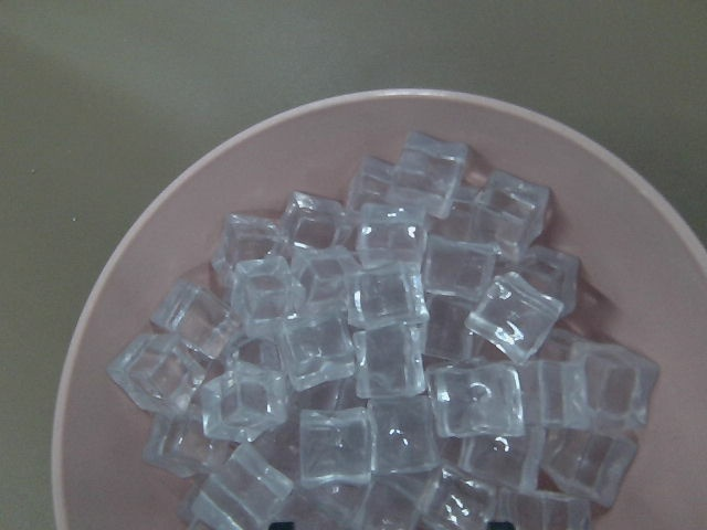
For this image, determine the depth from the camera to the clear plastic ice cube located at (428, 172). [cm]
18.5 cm
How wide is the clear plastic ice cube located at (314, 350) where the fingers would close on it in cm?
2.5 cm
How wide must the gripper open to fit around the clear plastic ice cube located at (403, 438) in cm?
2.0 cm
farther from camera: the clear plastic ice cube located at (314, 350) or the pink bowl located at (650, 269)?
The clear plastic ice cube
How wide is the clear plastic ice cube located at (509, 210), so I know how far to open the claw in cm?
2.6 cm
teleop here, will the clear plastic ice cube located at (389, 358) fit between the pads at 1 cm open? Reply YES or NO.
NO
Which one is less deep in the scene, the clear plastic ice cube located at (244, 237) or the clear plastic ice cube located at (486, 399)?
The clear plastic ice cube located at (486, 399)
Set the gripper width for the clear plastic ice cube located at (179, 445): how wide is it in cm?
2.8 cm
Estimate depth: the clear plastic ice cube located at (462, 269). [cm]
18.2 cm
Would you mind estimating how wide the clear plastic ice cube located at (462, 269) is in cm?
2.4 cm
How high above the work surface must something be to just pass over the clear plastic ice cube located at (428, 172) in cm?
8.4 cm
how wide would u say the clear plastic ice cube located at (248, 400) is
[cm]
3.0 cm
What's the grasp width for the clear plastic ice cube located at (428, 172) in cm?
2.3 cm
